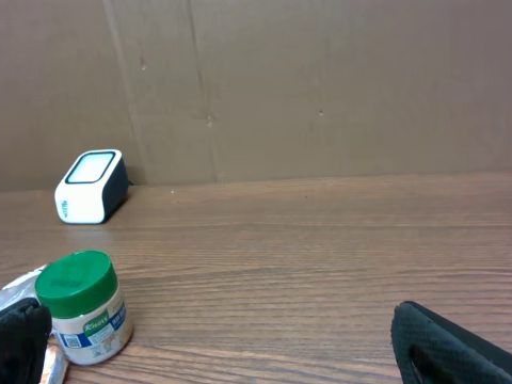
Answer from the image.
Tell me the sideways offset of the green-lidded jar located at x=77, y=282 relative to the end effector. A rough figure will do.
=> 0.13 meters to the left, more or less.
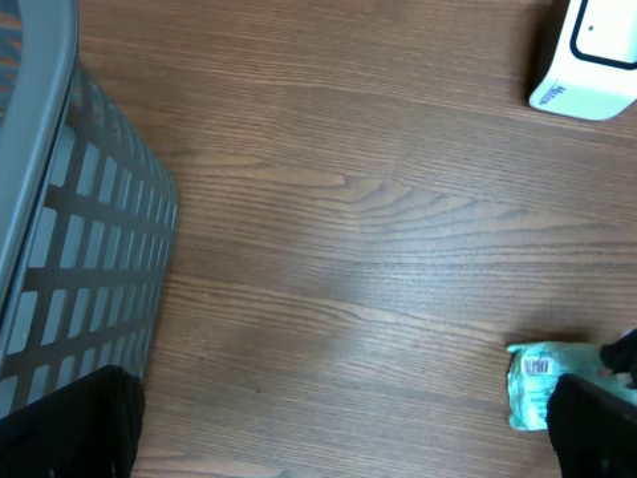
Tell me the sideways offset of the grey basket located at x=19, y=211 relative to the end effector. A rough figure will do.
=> 0.10 meters to the left, more or less.
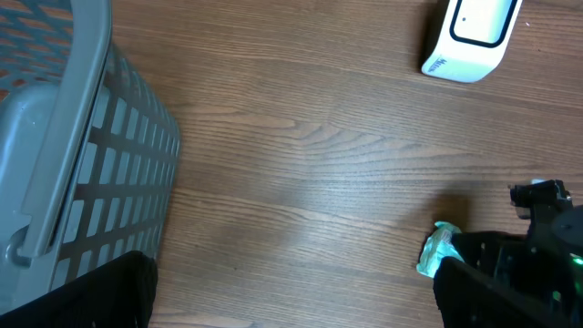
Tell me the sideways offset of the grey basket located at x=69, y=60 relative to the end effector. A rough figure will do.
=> 0.10 meters to the left, more or less.
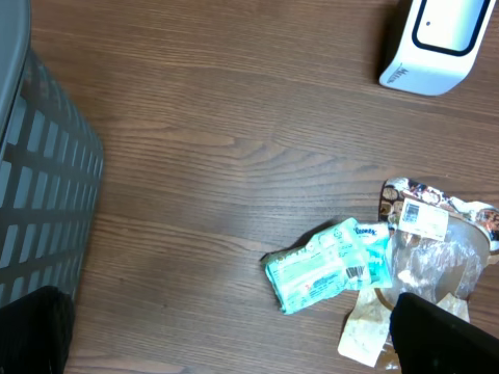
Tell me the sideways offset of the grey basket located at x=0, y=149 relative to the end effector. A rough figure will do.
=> 0.11 meters to the left, more or less.
